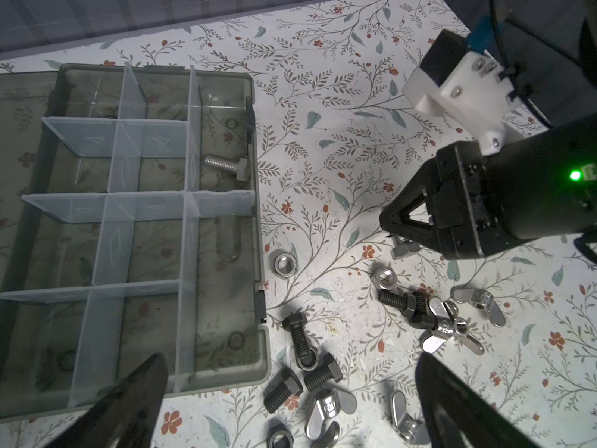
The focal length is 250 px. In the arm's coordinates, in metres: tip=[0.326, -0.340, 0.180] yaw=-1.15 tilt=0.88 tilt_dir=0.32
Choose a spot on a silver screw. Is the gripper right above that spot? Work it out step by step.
Silver screw: pixel (227, 165)
Going straight down, the gripper lands at: (269, 354)
Gap right in the picture ≈ -0.052 m
Gap up in the picture ≈ 0.182 m
Picture right, in the arm's axes = (cos(yaw), sin(yaw)) = (cos(-1.15), sin(-1.15)) = (0.408, -0.913)
Picture up, in the arm's axes = (-sin(yaw), cos(yaw)) = (0.913, 0.408)
Move = gap right × picture right + gap up × picture up = -0.052 × (0.408, -0.913) + 0.182 × (0.913, 0.408) = (0.145, 0.122) m
Goal = tip + move = (0.326, -0.340) + (0.145, 0.122) = (0.471, -0.218) m
Length of the move = √(0.145² + 0.122²) = 0.189 m
Lined up (within 0.02 m)? 0.189 ≥ 0.02, so no
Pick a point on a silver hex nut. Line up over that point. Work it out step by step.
Silver hex nut: pixel (285, 264)
Going straight down, the gripper lands at: (269, 354)
Gap right in the picture ≈ 0.018 m
Gap up in the picture ≈ 0.081 m
Picture right, in the arm's axes = (cos(yaw), sin(yaw)) = (cos(-1.15), sin(-1.15)) = (0.408, -0.913)
Picture up, in the arm's axes = (-sin(yaw), cos(yaw)) = (0.913, 0.408)
Move = gap right × picture right + gap up × picture up = 0.018 × (0.408, -0.913) + 0.081 × (0.913, 0.408) = (0.081, 0.017) m
Goal = tip + move = (0.326, -0.340) + (0.081, 0.017) = (0.407, -0.323) m
Length of the move = √(0.081² + 0.017²) = 0.083 m
Lined up before the move (within 0.02 m)? 0.083 ≥ 0.02, so no
